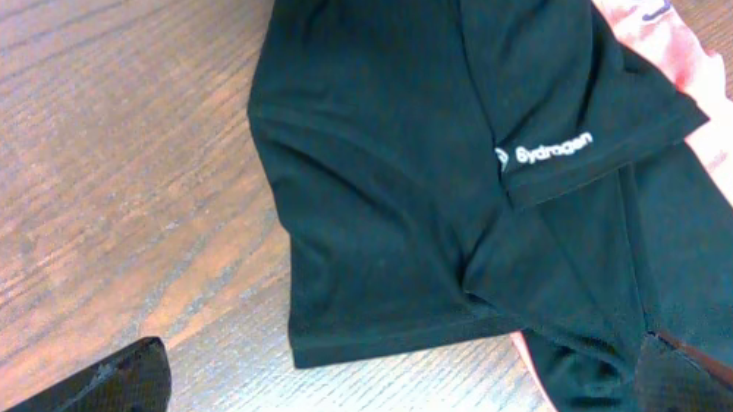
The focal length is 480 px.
Say the depth of the surface at (478, 97). Answer in cm.
Answer:
approximately 30.3 centimetres
From where this photo was taken, how far away is the surface at (575, 10) in cm?
Answer:
approximately 30.3 centimetres
Need depth of the surface at (15, 100) from the camera. Answer in cm.
Answer:
approximately 31.1 centimetres
how far the surface at (524, 3) from the surface at (66, 103)
Answer in cm.
Answer:
approximately 30.1 centimetres
what depth is the surface at (368, 285) at
Answer in cm.
Answer:
approximately 30.0 centimetres
What is the distance between the camera and the surface at (524, 3) in cm?
Answer:
approximately 30.3 centimetres
Check whether the distance from the camera to the surface at (100, 148) is below 20 centimetres.
Answer:
no
